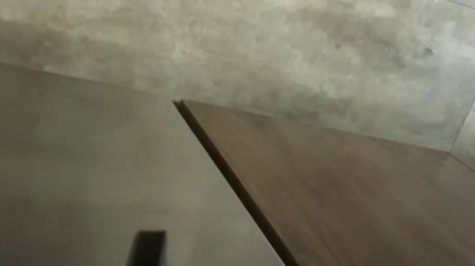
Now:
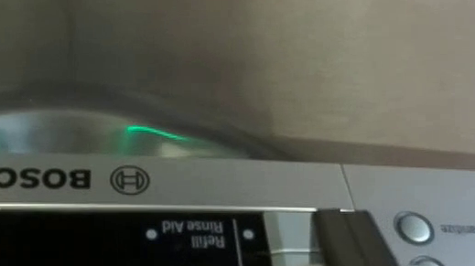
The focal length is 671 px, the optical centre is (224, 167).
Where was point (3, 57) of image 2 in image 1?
out of view
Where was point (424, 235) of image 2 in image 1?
out of view
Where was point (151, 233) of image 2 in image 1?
out of view
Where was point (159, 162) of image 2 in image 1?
out of view
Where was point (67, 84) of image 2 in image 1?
out of view
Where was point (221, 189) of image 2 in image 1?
out of view
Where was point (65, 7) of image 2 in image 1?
out of view
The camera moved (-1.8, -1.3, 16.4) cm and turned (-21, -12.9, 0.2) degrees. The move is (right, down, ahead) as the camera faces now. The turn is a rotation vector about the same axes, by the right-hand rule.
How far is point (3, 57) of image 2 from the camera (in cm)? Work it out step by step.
Same point in image 1: out of view, so can't triangulate
Estimated depth ~ 25.2 cm
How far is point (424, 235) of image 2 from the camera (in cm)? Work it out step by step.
Same point in image 1: out of view, so can't triangulate
Estimated depth ~ 21.1 cm
